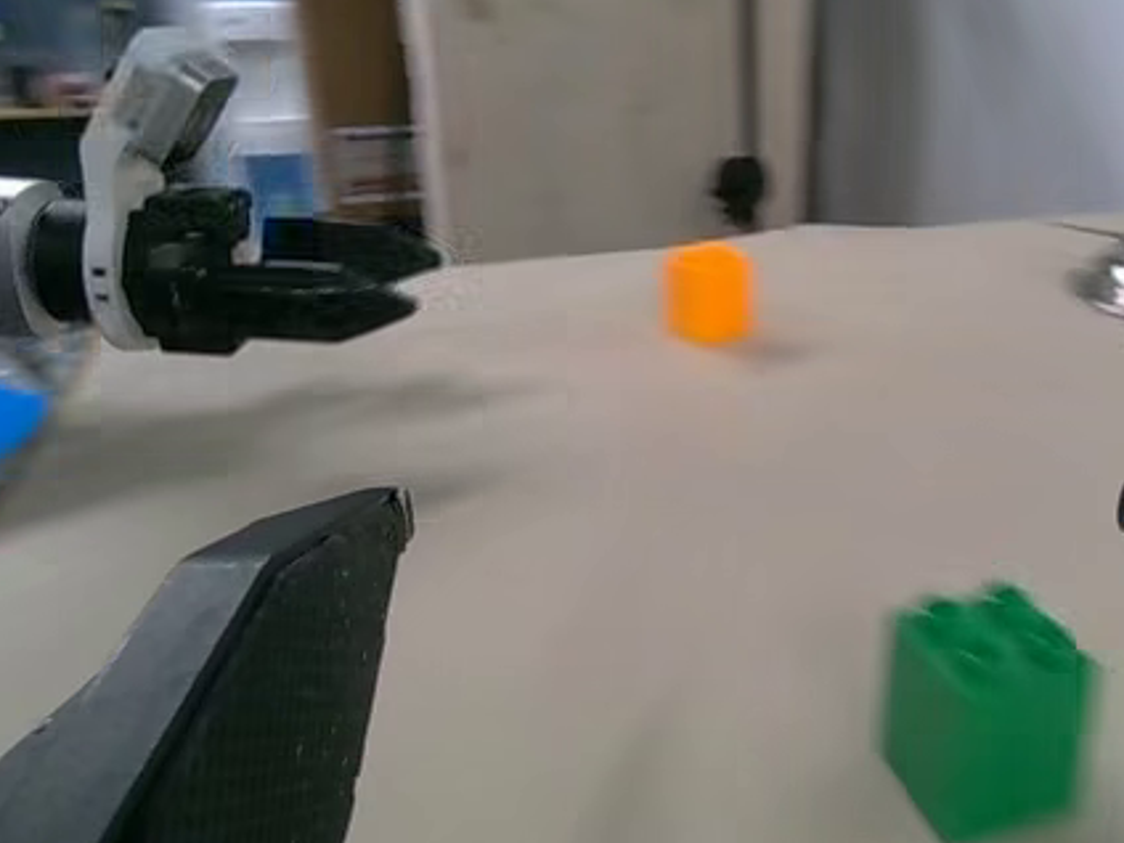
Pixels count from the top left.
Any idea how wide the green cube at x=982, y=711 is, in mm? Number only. 47
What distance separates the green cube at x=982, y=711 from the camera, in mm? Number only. 213
